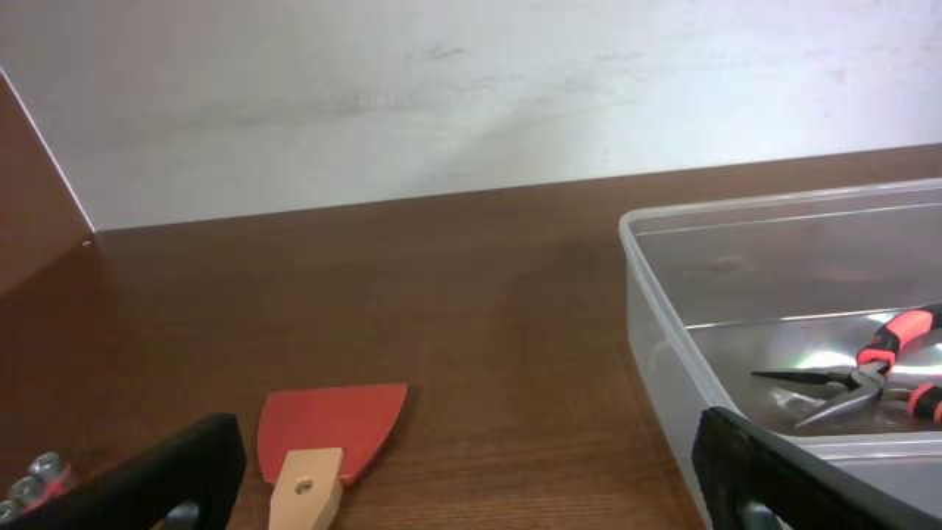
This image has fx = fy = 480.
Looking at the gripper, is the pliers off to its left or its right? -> Right.
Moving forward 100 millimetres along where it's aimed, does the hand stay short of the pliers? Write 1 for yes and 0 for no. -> 1
